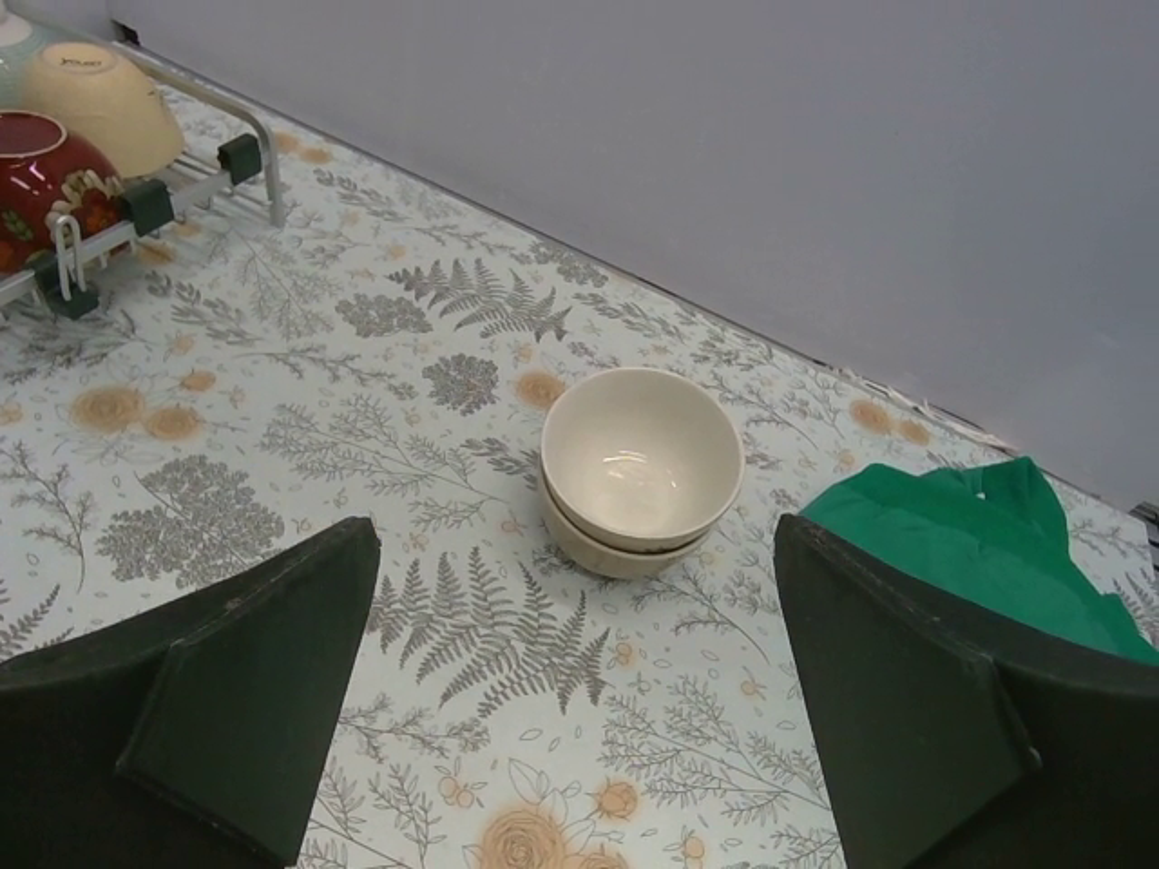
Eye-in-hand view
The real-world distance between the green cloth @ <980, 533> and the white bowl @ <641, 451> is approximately 22.2 centimeters.
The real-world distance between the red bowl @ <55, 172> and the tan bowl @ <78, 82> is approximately 10.9 centimeters.
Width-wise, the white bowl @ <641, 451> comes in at 11.4 centimeters.
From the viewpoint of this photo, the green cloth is 45.0 centimeters away.
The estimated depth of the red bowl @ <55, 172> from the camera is 42.7 centimeters.
